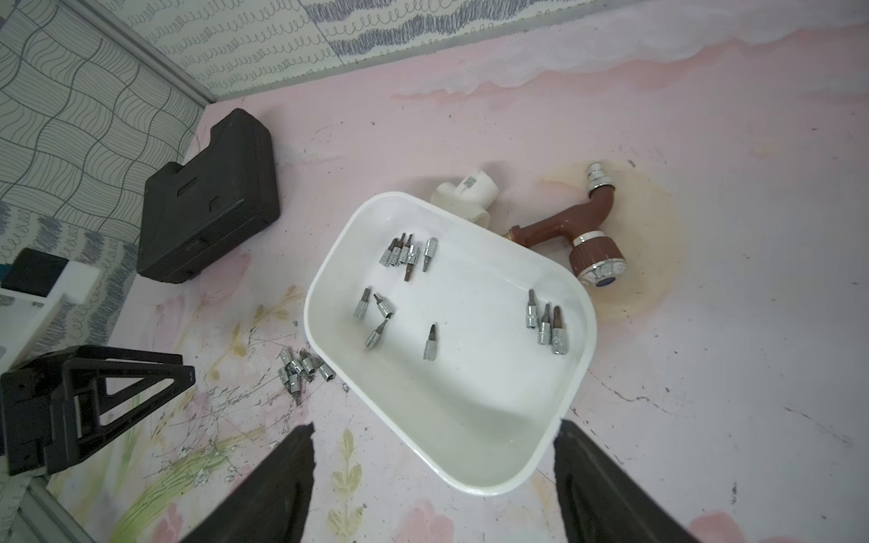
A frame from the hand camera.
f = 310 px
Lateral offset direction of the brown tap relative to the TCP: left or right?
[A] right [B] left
A

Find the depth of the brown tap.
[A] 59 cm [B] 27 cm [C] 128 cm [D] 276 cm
B

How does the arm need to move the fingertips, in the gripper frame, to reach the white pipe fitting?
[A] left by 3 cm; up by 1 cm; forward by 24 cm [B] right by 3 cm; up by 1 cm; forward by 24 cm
B

